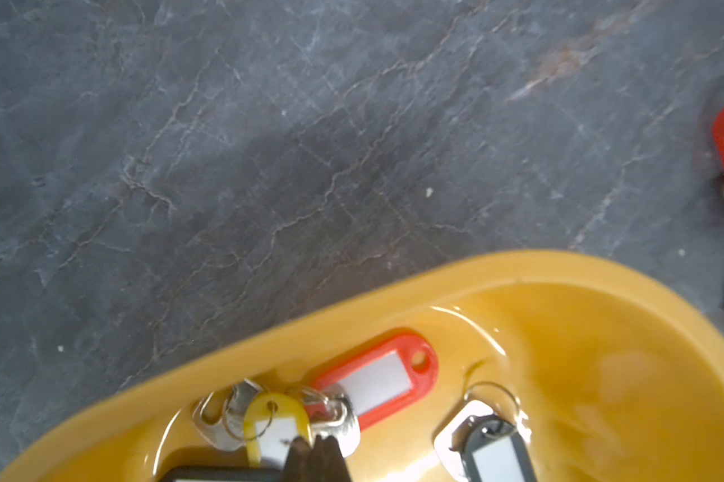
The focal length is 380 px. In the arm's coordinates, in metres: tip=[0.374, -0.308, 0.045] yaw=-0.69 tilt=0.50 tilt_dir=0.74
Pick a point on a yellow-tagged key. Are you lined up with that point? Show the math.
Yellow-tagged key: at (276, 416)
Spot straight below the gripper: (305, 406)
Offset right in the picture ≈ -0.009 m
Offset up in the picture ≈ -0.003 m
Picture right, in the arm's axes = (cos(yaw), sin(yaw)) = (cos(-0.69), sin(-0.69)) = (0.771, -0.637)
Picture up, in the arm's axes = (-sin(yaw), cos(yaw)) = (0.637, 0.771)
Move = offset right × picture right + offset up × picture up = -0.009 × (0.771, -0.637) + (-0.003) × (0.637, 0.771) = (-0.009, 0.003) m
Goal = tip + move = (0.374, -0.308) + (-0.009, 0.003) = (0.365, -0.305) m
Length of the move = √((-0.009)² + 0.003²) = 0.009 m
Lined up (within 0.02 m)? 0.009 < 0.02, so yes
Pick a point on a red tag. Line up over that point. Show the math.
Red tag: at (388, 377)
Spot straight below the gripper: (305, 406)
Offset right in the picture ≈ 0.028 m
Offset up in the picture ≈ 0.007 m
Picture right, in the arm's axes = (cos(yaw), sin(yaw)) = (cos(-0.69), sin(-0.69)) = (0.771, -0.637)
Picture up, in the arm's axes = (-sin(yaw), cos(yaw)) = (0.637, 0.771)
Move = offset right × picture right + offset up × picture up = 0.028 × (0.771, -0.637) + 0.007 × (0.637, 0.771) = (0.026, -0.012) m
Goal = tip + move = (0.374, -0.308) + (0.026, -0.012) = (0.400, -0.320) m
Length of the move = √(0.026² + (-0.012)²) = 0.029 m
Lined up before moving (within 0.02 m)? 0.029 ≥ 0.02, so no
